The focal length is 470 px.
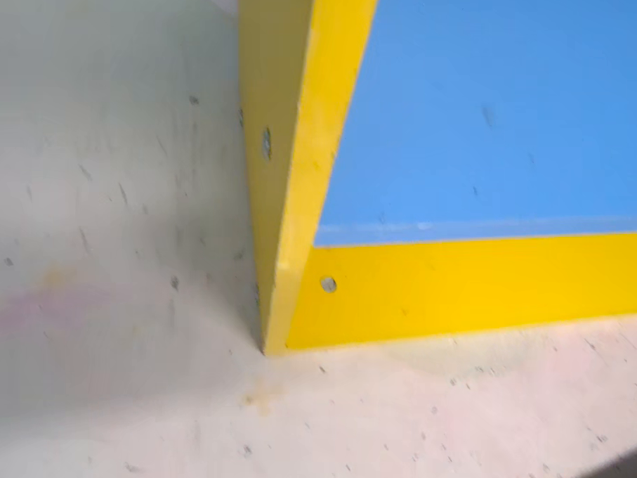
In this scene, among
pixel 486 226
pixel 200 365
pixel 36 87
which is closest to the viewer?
pixel 486 226

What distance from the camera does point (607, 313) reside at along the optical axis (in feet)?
1.067

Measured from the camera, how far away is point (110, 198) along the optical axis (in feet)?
1.050

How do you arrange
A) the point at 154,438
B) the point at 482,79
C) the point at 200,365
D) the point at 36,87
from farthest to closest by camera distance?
the point at 36,87 → the point at 200,365 → the point at 154,438 → the point at 482,79

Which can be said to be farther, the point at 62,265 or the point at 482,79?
the point at 62,265

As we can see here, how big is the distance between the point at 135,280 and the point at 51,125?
0.120m

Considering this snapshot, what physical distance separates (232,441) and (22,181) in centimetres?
20.1

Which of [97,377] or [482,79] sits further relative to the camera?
[97,377]

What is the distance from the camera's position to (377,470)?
0.263 metres

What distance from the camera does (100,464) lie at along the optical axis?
0.816 feet

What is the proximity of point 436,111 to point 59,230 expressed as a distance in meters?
0.236

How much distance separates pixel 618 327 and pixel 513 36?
0.226m

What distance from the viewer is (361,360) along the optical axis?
0.291 meters

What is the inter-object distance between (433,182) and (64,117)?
0.273m

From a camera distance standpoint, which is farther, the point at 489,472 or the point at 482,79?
the point at 489,472

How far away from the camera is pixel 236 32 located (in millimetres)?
402

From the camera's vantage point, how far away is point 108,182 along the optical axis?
1.068ft

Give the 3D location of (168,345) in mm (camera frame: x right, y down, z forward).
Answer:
(-86, 60, 281)

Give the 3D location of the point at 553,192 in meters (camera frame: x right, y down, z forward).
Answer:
(0.096, -0.017, 0.186)

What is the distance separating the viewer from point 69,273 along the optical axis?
0.967 ft

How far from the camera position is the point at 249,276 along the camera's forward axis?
0.308m

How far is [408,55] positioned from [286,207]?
101 mm

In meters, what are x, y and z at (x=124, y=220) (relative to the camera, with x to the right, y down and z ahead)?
(-0.120, -0.008, 0.314)
